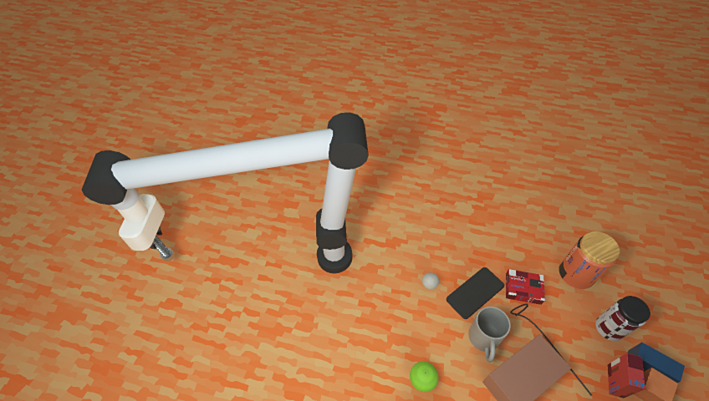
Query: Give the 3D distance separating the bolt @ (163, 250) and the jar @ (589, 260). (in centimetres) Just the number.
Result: 101.1
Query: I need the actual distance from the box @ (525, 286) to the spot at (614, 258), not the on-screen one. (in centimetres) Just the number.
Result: 20.5
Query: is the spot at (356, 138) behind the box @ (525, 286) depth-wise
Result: No
